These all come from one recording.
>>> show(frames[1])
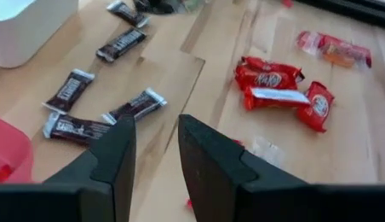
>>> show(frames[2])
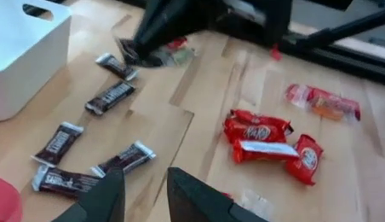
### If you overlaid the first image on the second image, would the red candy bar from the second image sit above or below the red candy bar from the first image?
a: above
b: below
b: below

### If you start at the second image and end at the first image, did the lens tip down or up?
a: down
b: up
a: down

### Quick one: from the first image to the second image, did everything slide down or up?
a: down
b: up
a: down

